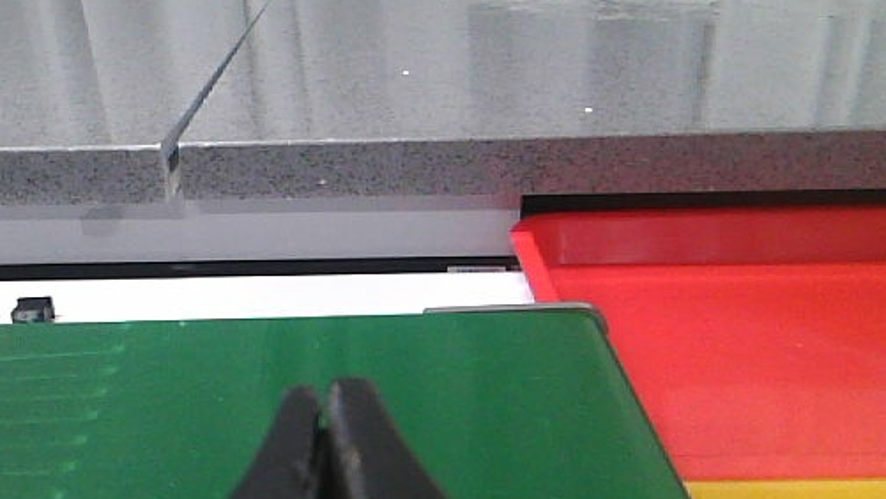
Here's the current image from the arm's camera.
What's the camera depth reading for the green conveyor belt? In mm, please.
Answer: That's 313 millimetres.
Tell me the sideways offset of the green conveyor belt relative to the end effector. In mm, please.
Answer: Maybe 107 millimetres to the left.
